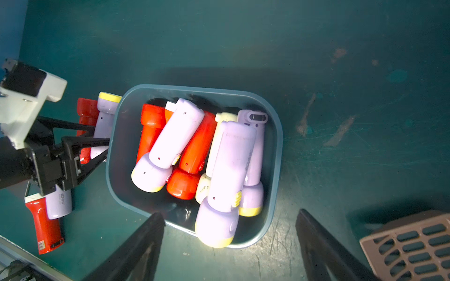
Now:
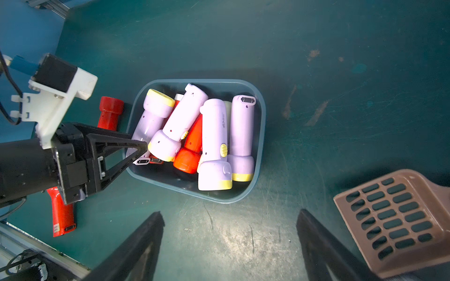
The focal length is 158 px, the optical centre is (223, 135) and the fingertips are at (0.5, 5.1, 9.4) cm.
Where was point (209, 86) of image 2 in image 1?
[208, 96]
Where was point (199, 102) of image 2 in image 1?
[193, 122]
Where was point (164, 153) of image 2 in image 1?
[151, 186]
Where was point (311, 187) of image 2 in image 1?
[330, 219]
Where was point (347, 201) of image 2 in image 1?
[376, 243]
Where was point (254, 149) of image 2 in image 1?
[265, 176]
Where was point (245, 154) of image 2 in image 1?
[254, 183]
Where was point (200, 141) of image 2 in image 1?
[199, 161]
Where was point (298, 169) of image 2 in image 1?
[314, 196]
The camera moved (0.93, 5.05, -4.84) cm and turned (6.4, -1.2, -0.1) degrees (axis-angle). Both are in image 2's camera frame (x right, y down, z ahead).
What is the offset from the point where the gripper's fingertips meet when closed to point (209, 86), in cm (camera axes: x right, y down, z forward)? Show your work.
Same point in image 1: (208, 96)
Lens distortion: small
Without the rotation = (208, 96) rotated by (-6.4, 1.2, 0.1) degrees = (212, 114)
Shift in y = 114 − 86 = 28 px
Pixels from centre = 114 − 135 = -21 px
Depth = (focal length × move down − pixels from centre × move ahead) ÷ shift = (158 × 5.05 − (-21) × (-4.84)) ÷ 28 = (797.9 − 101.64) ÷ 28 = 696.26 ÷ 28 = 24.9 cm
Right of the camera ≈ -2.3 cm
Down from the camera ≈ -7.2 cm
From the fingertips = (right, down, depth) − fingertips = (-2.3, -7.2, 24.9) − (0.5, 5.1, 9.4) = (-2.8, -12.3, 15.5) cm
Between the fingers? no
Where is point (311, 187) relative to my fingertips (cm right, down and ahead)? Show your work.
Same point in image 1: (330, 219)
Lens distortion: small
Without the rotation = (330, 219) rotated by (-6.4, 1.2, 0.1) degrees = (343, 245)
Shift in y = 245 − 187 = 58 px
Pixels from centre = 245 − 135 = 110 px
Depth = (focal length × move down − pixels from centre × move ahead) ÷ shift = (158 × 5.05 − 110 × (-4.84)) ÷ 58 = (797.9 − (-532.4)) ÷ 58 = 1330.3 ÷ 58 = 22.9 cm
Right of the camera ≈ 12.8 cm
Down from the camera ≈ 7.1 cm
From the fingertips = (right, down, depth) − fingertips = (12.8, 7.1, 22.9) − (0.5, 5.1, 9.4) = (12.3, 2.0, 13.5) cm
Between the fingers? no
